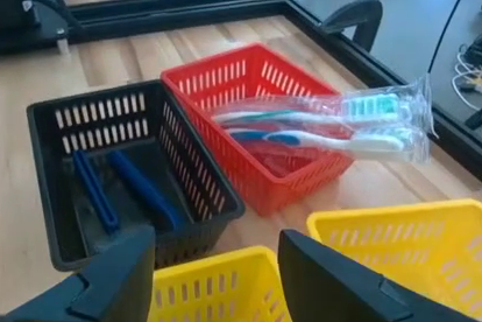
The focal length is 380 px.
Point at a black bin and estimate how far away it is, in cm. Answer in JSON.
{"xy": [128, 118], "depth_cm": 32.4}
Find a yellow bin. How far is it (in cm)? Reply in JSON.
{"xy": [439, 245], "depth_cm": 24.3}
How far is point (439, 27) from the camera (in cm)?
233.0
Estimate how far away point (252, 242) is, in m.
0.272
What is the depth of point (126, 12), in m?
0.507
